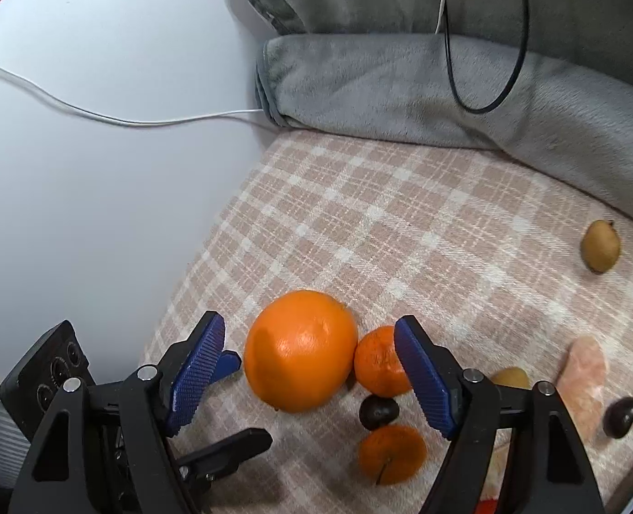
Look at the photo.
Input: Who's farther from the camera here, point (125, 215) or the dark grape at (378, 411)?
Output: Point (125, 215), I'd say.
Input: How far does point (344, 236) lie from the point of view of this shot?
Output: 210 mm from the camera.
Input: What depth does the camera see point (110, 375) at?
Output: 299 mm.
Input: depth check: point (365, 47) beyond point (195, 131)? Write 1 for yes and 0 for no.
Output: 0
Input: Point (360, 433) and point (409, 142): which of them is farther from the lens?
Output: Probably point (409, 142).
